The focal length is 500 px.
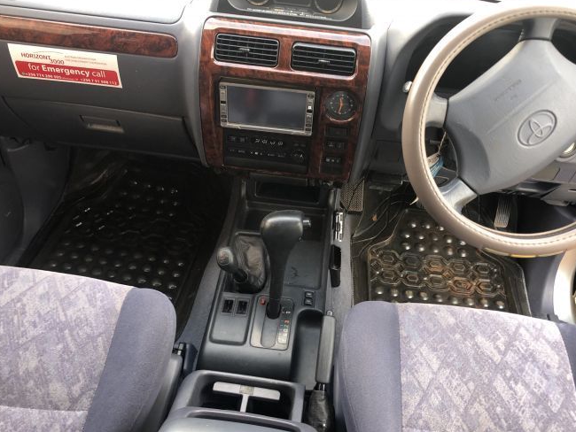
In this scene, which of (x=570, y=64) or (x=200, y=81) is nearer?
(x=570, y=64)

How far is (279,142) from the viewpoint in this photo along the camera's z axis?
1.43 metres

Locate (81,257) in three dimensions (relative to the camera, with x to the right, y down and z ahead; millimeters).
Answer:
(-785, 157, 1921)

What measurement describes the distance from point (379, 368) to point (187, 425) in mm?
420

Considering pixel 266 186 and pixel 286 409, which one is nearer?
pixel 286 409

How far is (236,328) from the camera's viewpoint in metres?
1.47

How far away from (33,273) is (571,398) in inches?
50.2

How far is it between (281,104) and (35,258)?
1202mm

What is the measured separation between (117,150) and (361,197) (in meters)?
0.96

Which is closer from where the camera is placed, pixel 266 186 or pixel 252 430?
pixel 252 430

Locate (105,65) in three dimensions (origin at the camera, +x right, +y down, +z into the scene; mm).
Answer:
(-490, -405, 1355)

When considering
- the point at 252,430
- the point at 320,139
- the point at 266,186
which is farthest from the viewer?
the point at 266,186

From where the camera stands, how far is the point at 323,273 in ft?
5.46

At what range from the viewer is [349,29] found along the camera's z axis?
4.01ft

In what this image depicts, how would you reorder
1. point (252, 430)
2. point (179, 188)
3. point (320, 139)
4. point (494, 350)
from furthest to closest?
point (179, 188), point (320, 139), point (494, 350), point (252, 430)

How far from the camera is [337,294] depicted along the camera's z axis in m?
1.85

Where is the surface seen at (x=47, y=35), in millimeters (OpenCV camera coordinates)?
(-630, -473, 1325)

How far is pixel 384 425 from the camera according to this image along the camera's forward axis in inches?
39.2

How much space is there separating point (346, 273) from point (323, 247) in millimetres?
242

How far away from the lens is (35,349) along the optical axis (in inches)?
43.2

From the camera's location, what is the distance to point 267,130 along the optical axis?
54.9 inches

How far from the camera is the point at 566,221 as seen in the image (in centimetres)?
171

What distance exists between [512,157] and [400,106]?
35cm
